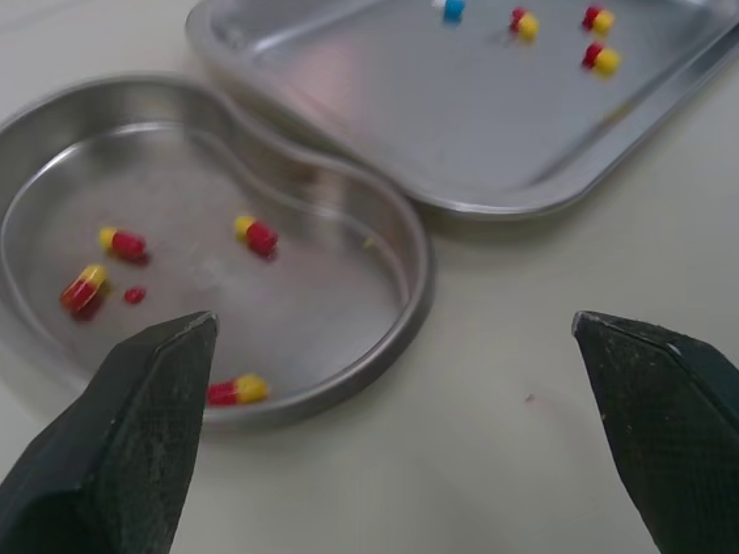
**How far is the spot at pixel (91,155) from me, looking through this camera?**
approx. 21.2cm

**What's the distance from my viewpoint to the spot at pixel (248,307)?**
approx. 17.5cm

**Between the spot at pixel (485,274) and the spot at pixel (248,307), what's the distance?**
approx. 9.0cm

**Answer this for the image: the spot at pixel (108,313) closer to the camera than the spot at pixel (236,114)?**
yes

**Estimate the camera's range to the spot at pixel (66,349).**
approx. 16.4cm

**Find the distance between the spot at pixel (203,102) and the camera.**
approx. 21.1cm

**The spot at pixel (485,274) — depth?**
approx. 19.9cm

